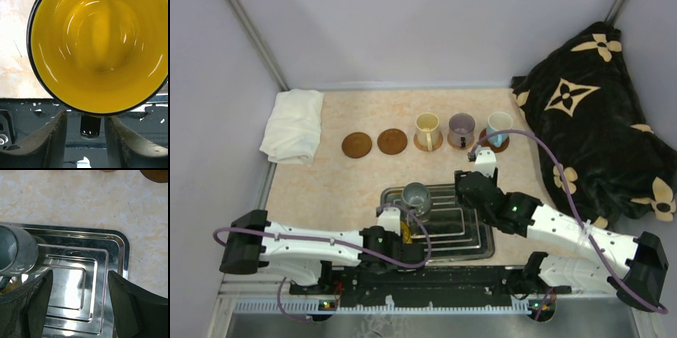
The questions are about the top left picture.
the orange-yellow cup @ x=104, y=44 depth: 15.4cm
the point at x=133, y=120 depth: 20.6cm
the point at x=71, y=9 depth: 13.8cm
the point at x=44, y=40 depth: 11.6cm
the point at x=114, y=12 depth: 14.4cm
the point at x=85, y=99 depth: 11.3cm
